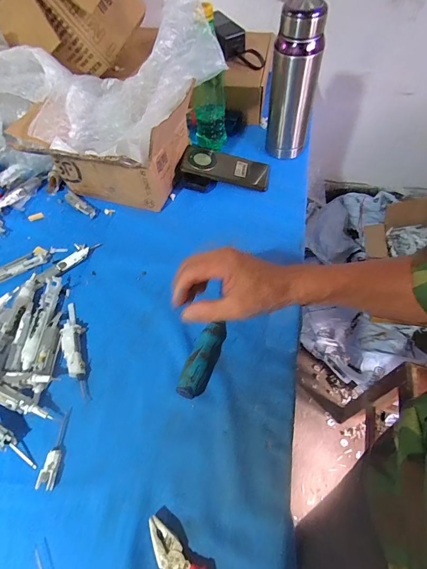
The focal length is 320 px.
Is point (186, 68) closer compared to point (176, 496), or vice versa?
point (176, 496)

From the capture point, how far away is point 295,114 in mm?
575

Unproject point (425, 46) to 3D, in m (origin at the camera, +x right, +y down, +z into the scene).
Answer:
(0.484, -0.545, 0.738)

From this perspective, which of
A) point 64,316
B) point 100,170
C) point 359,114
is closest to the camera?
point 64,316

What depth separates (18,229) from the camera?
1.903ft

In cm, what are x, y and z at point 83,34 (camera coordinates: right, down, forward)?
(-24.4, -46.8, 60.4)

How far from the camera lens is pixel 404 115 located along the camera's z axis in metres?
0.902

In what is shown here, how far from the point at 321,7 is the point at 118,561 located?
739 mm

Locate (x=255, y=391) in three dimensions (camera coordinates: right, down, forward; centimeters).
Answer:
(5.4, 13.6, 41.1)

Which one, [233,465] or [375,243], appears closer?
[233,465]

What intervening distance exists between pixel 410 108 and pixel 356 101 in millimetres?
163

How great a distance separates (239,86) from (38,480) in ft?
2.378

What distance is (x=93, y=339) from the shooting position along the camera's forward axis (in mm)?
462

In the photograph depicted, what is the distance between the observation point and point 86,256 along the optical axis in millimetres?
534

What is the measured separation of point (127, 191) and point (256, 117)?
1.135 ft

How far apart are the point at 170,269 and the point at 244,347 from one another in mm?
175

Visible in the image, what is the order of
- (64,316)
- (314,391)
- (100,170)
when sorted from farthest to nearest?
1. (314,391)
2. (100,170)
3. (64,316)

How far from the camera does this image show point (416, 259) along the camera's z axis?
36.7cm

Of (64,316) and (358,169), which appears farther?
(358,169)

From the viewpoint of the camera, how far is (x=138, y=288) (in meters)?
0.512

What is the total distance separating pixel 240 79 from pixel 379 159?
23.93 inches

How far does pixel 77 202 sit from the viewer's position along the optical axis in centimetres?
58.9

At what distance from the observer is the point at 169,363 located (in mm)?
432
